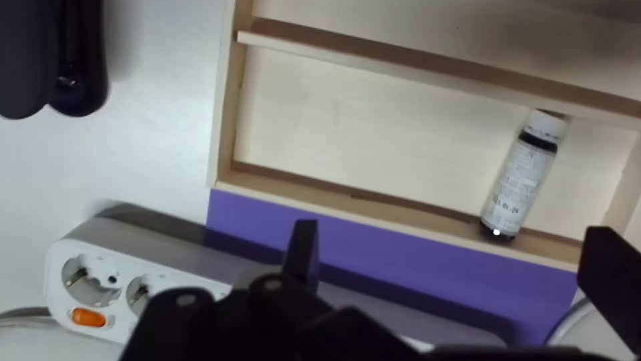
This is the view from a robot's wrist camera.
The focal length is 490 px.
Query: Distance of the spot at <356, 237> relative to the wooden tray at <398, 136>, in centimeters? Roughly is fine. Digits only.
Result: 8
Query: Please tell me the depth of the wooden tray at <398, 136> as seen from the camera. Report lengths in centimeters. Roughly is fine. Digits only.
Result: 31
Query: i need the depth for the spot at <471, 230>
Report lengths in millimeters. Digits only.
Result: 306
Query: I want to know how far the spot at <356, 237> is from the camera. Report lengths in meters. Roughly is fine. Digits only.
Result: 0.34
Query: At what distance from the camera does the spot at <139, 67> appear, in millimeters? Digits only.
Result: 317
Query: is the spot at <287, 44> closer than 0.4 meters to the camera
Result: Yep.
